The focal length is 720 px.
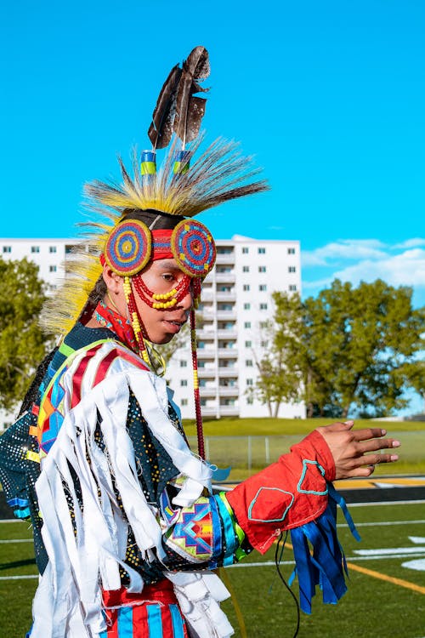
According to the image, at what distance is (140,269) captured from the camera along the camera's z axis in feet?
7.61

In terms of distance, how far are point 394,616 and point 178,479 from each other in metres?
5.15

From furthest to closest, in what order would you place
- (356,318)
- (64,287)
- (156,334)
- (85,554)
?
(356,318) → (64,287) → (156,334) → (85,554)

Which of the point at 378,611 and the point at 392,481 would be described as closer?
the point at 378,611

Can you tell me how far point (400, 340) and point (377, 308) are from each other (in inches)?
114

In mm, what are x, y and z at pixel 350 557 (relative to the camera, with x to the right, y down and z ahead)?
(1715, 2960, 8969)

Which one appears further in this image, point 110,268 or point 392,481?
point 392,481

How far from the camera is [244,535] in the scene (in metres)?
1.88

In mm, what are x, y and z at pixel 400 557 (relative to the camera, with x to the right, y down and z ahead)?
(2303, 2916, 8836)

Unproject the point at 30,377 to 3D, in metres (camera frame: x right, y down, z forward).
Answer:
(-8.59, 2.74, 34.03)

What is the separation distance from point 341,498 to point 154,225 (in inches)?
41.8

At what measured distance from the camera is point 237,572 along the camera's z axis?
820cm

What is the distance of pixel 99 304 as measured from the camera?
2.44m

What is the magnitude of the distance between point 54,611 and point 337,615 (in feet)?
16.9

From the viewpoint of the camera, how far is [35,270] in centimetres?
3619

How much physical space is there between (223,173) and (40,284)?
114ft

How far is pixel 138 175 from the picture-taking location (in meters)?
2.64

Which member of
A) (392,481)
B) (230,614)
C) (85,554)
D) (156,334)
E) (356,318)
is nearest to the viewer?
(85,554)

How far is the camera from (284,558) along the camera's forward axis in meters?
8.74

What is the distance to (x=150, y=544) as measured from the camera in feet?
6.00

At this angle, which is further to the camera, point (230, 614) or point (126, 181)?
point (230, 614)

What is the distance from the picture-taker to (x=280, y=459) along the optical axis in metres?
1.99

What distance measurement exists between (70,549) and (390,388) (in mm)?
51898
